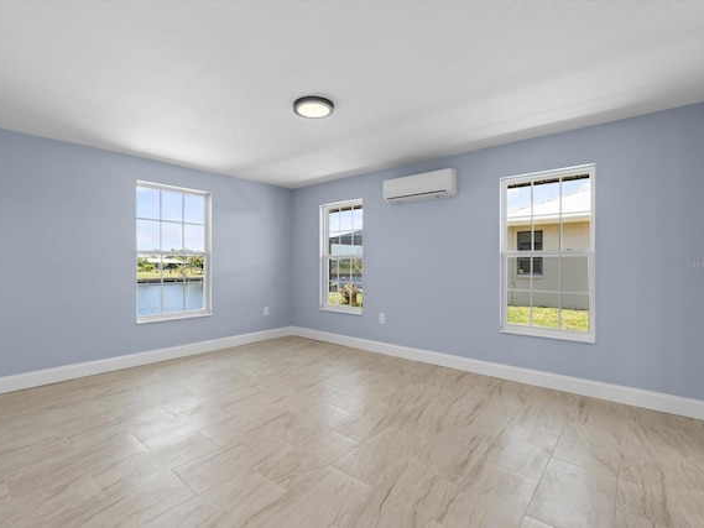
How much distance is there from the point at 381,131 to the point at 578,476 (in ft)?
10.2

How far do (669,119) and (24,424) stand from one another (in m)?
5.74

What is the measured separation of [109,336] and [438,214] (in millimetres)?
4100

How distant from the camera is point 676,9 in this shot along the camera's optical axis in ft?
6.42

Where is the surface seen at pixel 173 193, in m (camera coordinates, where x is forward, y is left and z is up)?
(4.78, 2.41, 0.95)

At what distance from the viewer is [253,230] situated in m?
5.59

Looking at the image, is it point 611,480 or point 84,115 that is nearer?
point 611,480

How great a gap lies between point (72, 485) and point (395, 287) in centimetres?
370

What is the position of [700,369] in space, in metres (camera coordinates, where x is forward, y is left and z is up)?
(3.00, -2.78, -0.84)

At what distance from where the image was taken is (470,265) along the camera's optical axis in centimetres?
417

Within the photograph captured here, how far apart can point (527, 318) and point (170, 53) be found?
12.9ft

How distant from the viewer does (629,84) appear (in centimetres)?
273

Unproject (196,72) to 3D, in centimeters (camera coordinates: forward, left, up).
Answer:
(245, 108, 132)

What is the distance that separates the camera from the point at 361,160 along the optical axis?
4535 mm

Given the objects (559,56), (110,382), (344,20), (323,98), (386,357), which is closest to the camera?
(344,20)

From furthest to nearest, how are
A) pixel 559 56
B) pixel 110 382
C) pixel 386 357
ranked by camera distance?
1. pixel 386 357
2. pixel 110 382
3. pixel 559 56

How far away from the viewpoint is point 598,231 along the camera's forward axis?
3.42 m

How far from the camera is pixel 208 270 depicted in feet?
16.7

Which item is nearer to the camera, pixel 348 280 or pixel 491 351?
pixel 491 351

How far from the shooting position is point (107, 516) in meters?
1.75

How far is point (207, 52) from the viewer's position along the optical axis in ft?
7.31

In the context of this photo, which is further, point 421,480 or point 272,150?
point 272,150

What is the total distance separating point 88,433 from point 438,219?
3.94m
